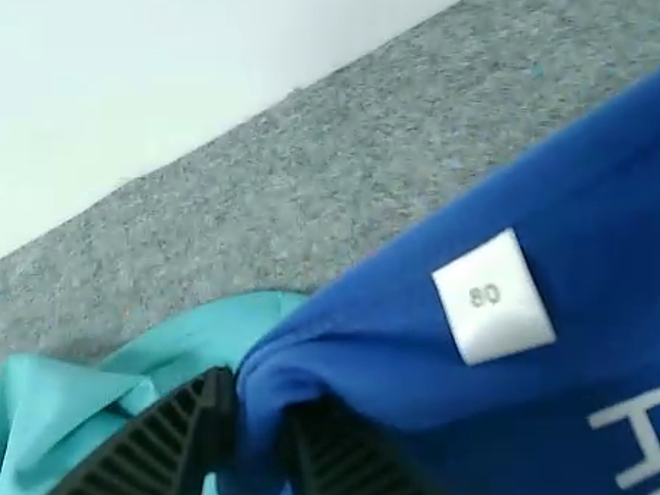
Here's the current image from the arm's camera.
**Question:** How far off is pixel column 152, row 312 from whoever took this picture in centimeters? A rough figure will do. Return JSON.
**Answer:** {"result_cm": 31}

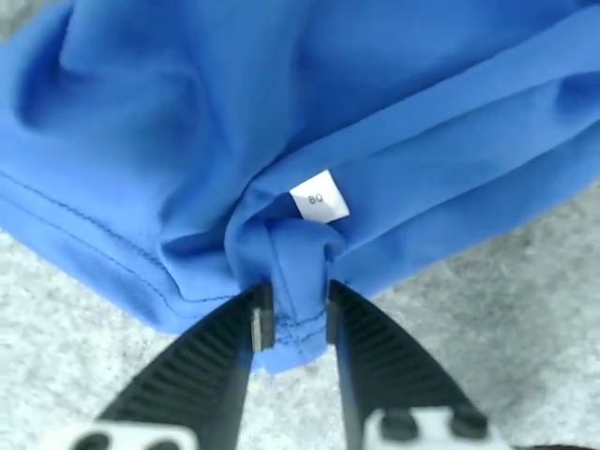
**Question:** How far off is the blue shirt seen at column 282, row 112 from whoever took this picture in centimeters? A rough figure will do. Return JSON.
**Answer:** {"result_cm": 12}

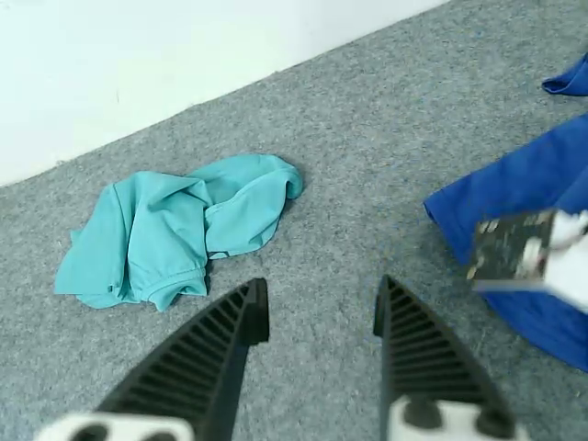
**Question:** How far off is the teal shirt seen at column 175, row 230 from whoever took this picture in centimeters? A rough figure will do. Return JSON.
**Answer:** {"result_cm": 37}

